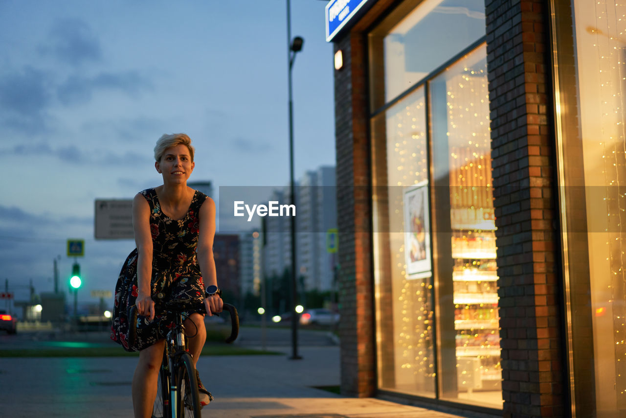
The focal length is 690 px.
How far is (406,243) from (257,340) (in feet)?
81.1

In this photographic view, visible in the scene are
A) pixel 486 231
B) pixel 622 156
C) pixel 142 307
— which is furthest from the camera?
pixel 486 231

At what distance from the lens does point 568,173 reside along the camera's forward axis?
18.3 feet

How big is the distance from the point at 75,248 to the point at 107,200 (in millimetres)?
2220

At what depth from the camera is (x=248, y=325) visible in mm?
77125

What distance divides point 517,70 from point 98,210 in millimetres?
23319

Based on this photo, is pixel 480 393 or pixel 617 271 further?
pixel 480 393

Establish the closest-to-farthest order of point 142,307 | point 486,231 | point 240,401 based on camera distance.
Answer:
point 142,307, point 486,231, point 240,401

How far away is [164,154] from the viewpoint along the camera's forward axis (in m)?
3.93

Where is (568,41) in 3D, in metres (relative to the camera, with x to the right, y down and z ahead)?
(2.09, -1.37, 5.66)

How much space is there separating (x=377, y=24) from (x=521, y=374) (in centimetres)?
540

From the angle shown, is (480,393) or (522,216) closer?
(522,216)

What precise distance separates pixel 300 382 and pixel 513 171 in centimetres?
665

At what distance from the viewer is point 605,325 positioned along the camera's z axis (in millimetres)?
5227

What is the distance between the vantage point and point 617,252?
5125mm

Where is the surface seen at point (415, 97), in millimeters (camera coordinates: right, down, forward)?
(1272, -1375, 8547)

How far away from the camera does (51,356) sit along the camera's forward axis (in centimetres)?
1661

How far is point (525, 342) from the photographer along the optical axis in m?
5.68

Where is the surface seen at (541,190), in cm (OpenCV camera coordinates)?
(187, -15, 564)

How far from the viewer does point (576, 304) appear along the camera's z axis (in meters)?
5.48

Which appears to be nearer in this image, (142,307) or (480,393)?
(142,307)

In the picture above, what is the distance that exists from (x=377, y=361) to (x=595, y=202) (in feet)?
14.9

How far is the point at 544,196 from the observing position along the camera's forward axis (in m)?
5.65
